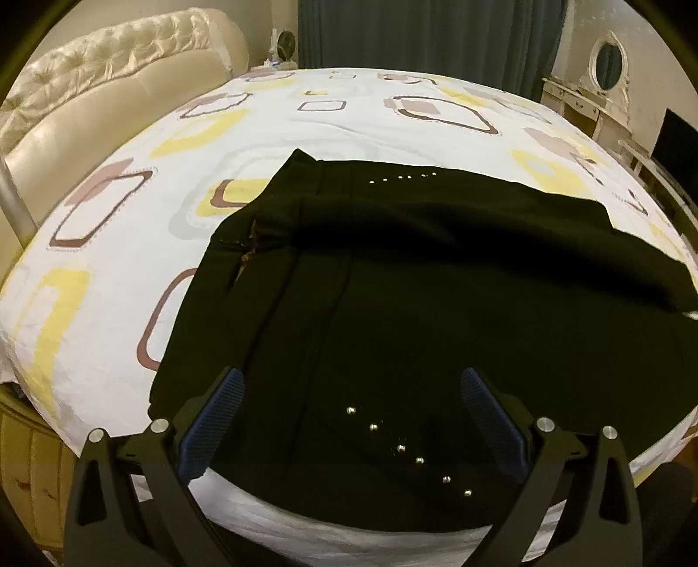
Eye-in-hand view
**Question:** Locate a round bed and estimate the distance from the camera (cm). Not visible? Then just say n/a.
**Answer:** (130, 271), 19.1 cm

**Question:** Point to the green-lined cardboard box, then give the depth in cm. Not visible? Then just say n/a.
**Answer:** n/a

